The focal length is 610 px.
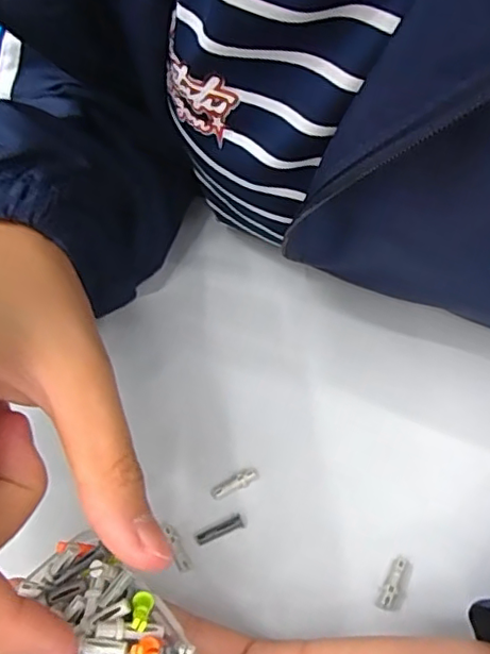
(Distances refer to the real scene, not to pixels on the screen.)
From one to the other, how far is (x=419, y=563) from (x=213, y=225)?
8.76 inches

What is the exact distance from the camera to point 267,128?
8.82 inches

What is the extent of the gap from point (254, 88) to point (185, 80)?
0.030m

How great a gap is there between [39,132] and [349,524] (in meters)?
0.188

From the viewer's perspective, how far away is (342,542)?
230mm

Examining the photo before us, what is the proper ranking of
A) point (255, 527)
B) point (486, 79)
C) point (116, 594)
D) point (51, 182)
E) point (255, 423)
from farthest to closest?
point (255, 423)
point (255, 527)
point (51, 182)
point (116, 594)
point (486, 79)

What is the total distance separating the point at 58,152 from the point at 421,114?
0.131 m

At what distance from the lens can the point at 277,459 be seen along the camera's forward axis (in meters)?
0.254

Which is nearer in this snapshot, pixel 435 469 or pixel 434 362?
pixel 435 469

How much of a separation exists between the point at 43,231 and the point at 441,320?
0.197 meters

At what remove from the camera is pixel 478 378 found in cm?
27.5

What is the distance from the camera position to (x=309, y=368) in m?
0.286

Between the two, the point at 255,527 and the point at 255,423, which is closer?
the point at 255,527

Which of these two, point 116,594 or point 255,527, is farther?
point 255,527

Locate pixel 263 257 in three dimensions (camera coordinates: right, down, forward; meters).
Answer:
(0.010, -0.040, 0.349)

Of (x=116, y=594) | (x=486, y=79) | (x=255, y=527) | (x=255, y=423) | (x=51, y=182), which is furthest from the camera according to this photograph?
(x=255, y=423)

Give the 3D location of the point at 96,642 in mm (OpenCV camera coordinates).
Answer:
(-40, 85, 161)

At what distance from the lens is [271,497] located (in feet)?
0.799

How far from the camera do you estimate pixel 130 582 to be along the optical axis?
0.174 metres

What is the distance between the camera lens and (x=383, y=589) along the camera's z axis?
216 millimetres

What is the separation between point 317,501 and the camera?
242 millimetres

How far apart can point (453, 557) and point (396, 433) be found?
54 mm

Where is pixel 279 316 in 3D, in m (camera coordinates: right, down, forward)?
(0.017, -0.005, 0.311)
